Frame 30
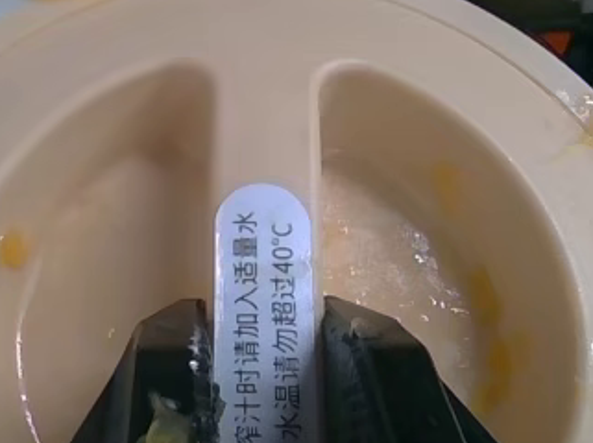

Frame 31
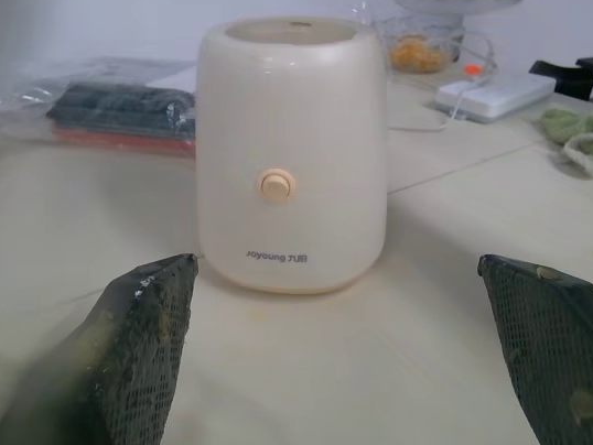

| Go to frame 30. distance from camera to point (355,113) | 13 cm |
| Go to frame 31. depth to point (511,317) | 9 cm |
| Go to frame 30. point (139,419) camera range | 7 cm |
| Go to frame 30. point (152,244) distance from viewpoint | 12 cm |
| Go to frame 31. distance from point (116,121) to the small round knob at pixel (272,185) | 30 cm |
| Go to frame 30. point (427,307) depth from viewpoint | 12 cm |
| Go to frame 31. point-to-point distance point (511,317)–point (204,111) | 21 cm |
